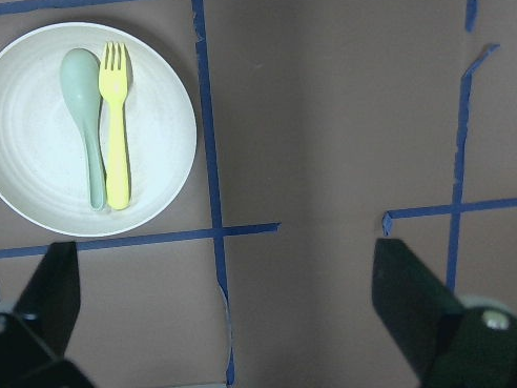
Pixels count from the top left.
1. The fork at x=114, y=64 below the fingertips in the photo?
No.
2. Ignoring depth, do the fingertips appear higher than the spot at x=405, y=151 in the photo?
No.
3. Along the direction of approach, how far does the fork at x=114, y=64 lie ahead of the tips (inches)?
About 11.2 in, forward only.
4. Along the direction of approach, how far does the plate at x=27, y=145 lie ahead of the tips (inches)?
About 11.8 in, forward only.
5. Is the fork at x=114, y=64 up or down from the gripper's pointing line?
In the end effector's frame, the vertical direction toward the fork at x=114, y=64 is up.
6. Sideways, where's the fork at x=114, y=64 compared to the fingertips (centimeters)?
Roughly 8.4 cm to the left for the fork at x=114, y=64.
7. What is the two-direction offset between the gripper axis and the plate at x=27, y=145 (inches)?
In gripper coordinates, pointing the fingers straight at the plate at x=27, y=145 calls for a shift of 6.7 in to the left and 1.4 in down.
